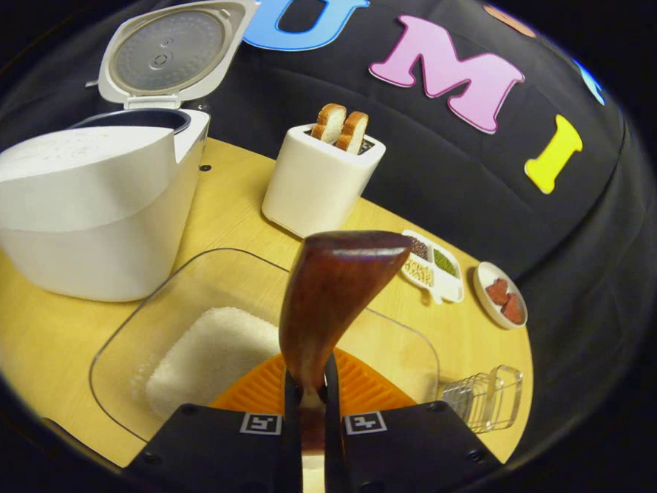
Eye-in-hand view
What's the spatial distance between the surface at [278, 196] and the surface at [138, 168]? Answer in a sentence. The vector from the surface at [278, 196] to the surface at [138, 168] has a length of 0.241 metres.
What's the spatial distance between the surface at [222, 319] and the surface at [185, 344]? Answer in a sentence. The vector from the surface at [222, 319] to the surface at [185, 344] has a length of 0.048 metres.
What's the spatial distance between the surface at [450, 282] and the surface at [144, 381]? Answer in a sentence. The vector from the surface at [450, 282] to the surface at [144, 381] has a length of 0.500 metres.
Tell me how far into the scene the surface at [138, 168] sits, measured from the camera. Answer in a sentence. The camera is separated from the surface at [138, 168] by 0.094 metres.
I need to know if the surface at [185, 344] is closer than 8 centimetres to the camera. No
